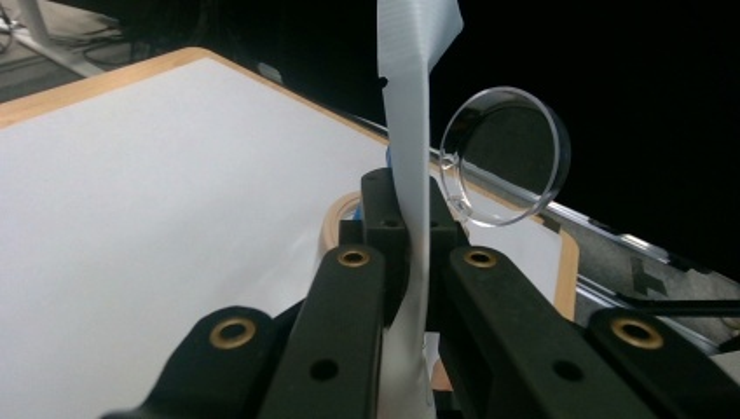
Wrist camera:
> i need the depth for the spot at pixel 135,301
Around 259 millimetres.
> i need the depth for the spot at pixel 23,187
Around 299 millimetres.
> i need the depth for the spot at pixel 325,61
Around 1356 millimetres.
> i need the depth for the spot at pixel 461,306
Around 71 millimetres.
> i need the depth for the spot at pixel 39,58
Around 1522 millimetres.
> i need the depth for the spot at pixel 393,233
Around 87 millimetres.
